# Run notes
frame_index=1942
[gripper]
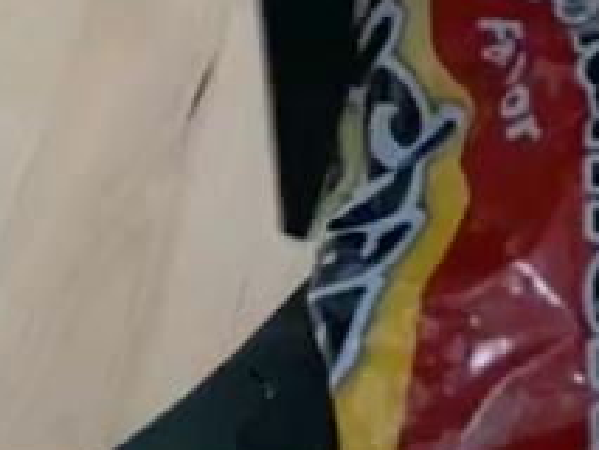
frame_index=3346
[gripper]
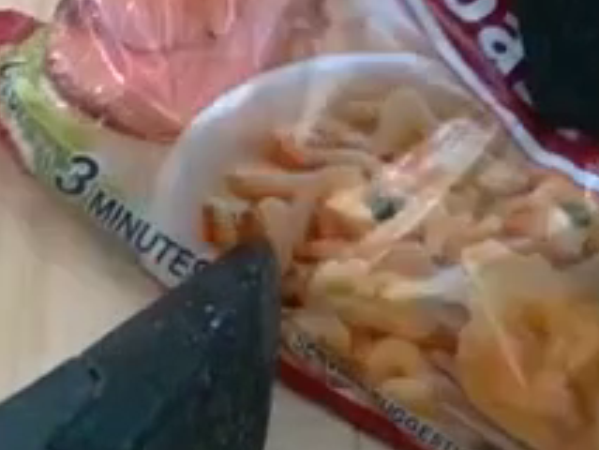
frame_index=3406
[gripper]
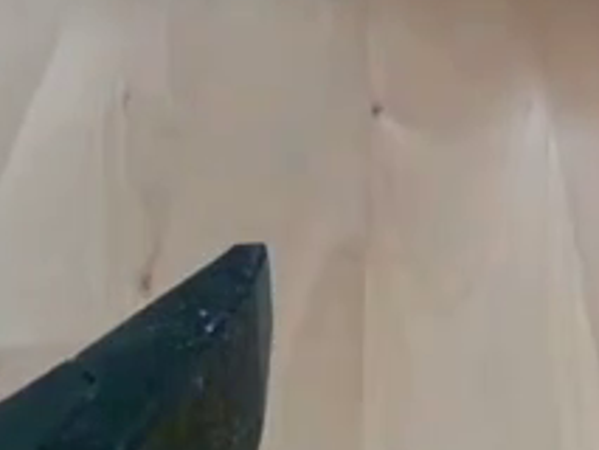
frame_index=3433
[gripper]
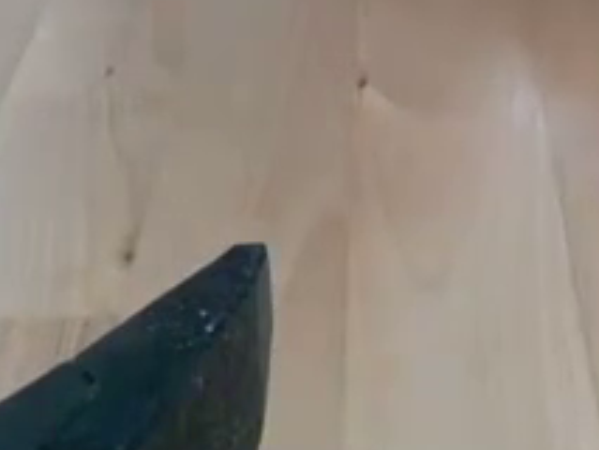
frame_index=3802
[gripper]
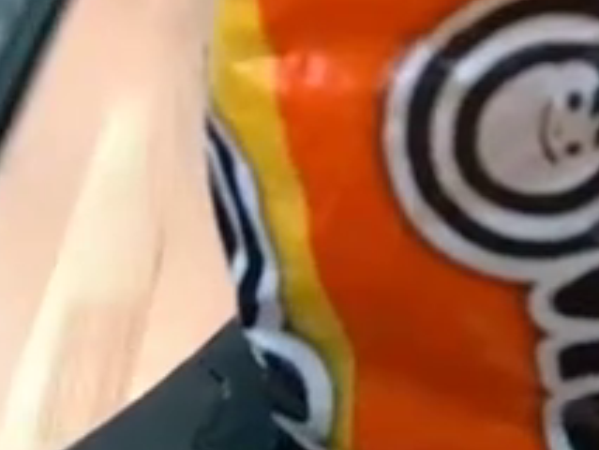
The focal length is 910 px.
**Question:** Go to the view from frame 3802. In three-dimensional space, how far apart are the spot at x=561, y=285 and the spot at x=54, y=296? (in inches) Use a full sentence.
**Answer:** The Euclidean distance from the spot at x=561, y=285 to the spot at x=54, y=296 measures 13 inches.

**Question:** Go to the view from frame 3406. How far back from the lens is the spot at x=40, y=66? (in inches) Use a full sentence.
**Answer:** The spot at x=40, y=66 lies at roughly 11 inches from the camera.

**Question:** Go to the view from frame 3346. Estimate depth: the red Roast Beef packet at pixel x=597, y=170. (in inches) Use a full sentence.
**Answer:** The camera depth at the red Roast Beef packet at pixel x=597, y=170 is 4 inches.

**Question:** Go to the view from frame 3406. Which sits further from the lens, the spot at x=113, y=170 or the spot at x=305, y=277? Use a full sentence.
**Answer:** Out of the spot at x=305, y=277 and the spot at x=113, y=170, the one further from the camera is the spot at x=113, y=170.

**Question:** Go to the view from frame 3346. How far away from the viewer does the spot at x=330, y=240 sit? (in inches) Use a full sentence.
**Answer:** In camera coordinates, the spot at x=330, y=240 has a depth of 4 inches.

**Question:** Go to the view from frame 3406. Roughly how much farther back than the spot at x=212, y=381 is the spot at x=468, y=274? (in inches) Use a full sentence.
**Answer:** The front-to-back separation from the spot at x=212, y=381 back to the spot at x=468, y=274 is 5 inches.

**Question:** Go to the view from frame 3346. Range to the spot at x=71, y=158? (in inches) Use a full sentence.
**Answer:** The distance between the camera and the spot at x=71, y=158 comes out to 4 inches.

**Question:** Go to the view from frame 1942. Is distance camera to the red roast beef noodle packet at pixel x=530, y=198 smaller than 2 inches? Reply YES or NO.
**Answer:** NO

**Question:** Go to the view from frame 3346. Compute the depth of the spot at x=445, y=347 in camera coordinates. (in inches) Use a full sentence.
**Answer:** The spot at x=445, y=347 sits 4 inches from the camera.

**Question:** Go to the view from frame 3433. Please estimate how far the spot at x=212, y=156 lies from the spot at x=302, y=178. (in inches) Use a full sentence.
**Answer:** A string stretched from the spot at x=212, y=156 to the spot at x=302, y=178 would measure 1 inch.

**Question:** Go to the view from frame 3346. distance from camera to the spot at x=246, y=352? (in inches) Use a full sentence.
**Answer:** The spot at x=246, y=352 sits 4 inches from the camera.

